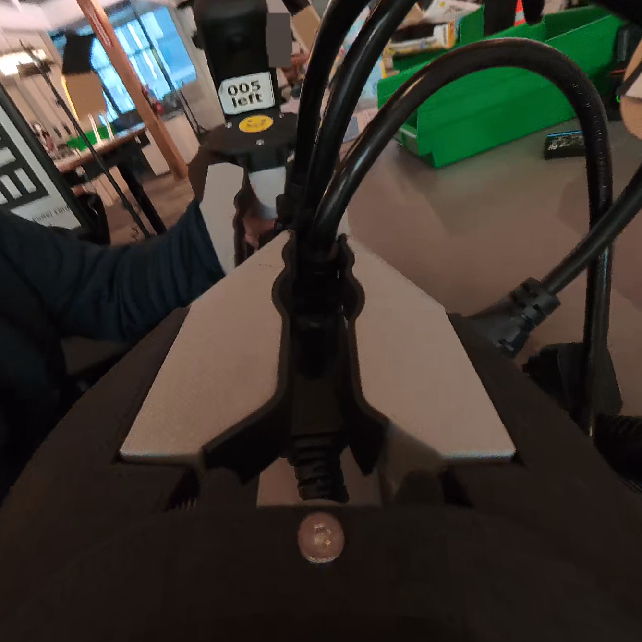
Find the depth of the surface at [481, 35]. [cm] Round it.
Seen from the camera, the surface at [481, 35] lies at a depth of 108 centimetres.
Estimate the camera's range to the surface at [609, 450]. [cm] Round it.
The distance between the lens and the surface at [609, 450] is 15 centimetres.
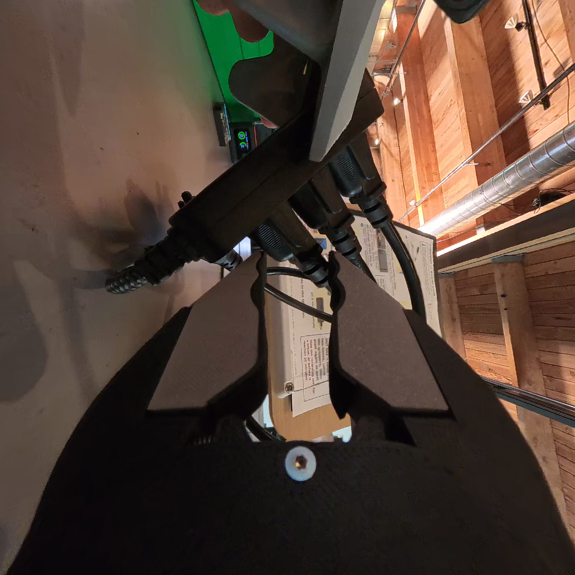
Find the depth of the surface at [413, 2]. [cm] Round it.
Seen from the camera, the surface at [413, 2] lies at a depth of 414 centimetres.
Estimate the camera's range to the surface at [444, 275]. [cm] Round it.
The distance between the lens and the surface at [444, 275] is 412 centimetres.
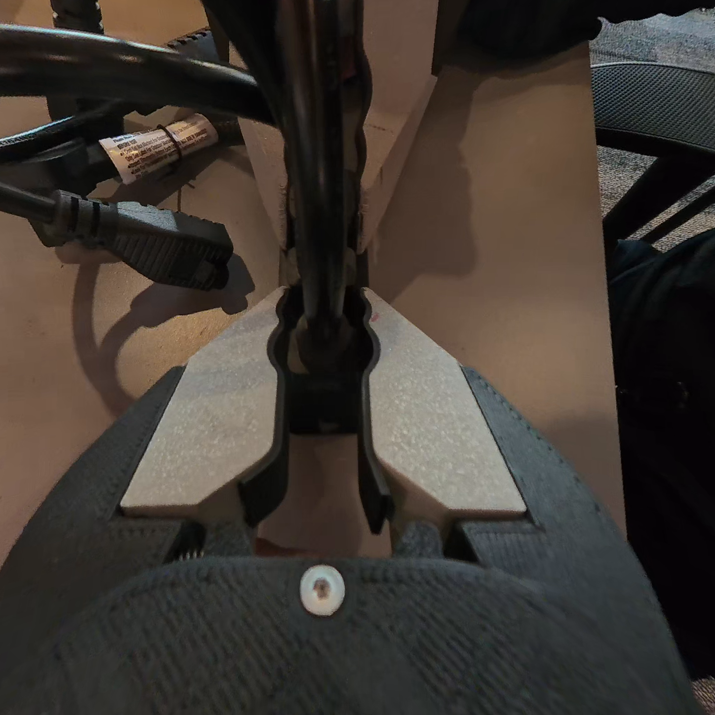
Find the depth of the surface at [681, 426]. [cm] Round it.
Seen from the camera, the surface at [681, 426] lies at a depth of 26 centimetres.
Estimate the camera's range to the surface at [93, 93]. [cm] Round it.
The distance between the lens and the surface at [93, 93] is 5 centimetres.
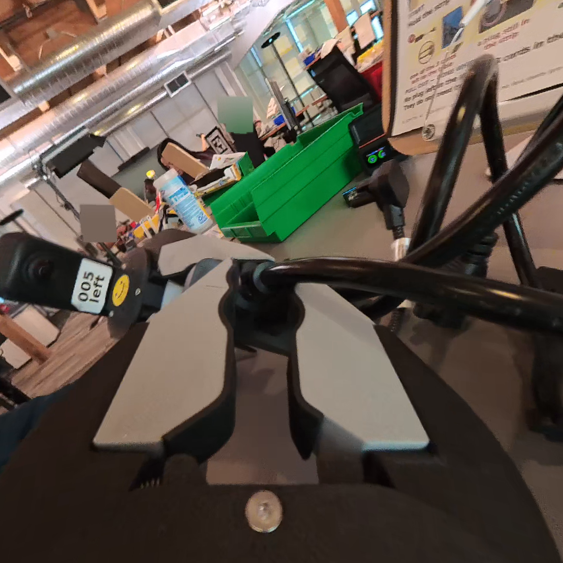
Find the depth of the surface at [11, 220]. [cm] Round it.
Seen from the camera, the surface at [11, 220] lies at a depth of 440 centimetres.
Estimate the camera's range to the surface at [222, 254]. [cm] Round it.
The distance between the lens and the surface at [222, 254] is 19 centimetres.
